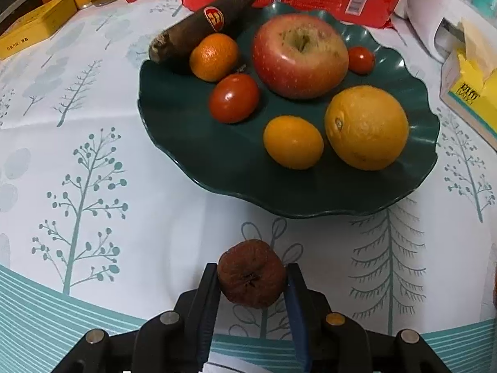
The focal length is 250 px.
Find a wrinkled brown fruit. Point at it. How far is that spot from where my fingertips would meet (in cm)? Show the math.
Where the fingertips would meet: at (247, 274), depth: about 13.1 cm
Wrinkled brown fruit: at (250, 271), depth: about 10.8 cm
Ahead = object depth - fingertip depth = 10.8 - 13.1 = -2.3 cm
Right of the fingertips: about 0.1 cm
Down from the fingertips: about -0.7 cm
Total distance = sqrt(ahead^2 + right^2 + down^2) = sqrt((-2.3)^2 + 0.1^2 + (-0.7)^2) = 2.4 cm
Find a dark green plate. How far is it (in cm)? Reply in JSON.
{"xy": [225, 158], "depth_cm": 14.8}
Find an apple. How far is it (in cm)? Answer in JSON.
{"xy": [300, 58], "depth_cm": 13.0}
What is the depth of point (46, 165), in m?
0.157
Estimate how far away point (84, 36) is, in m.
0.233
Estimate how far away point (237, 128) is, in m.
0.165
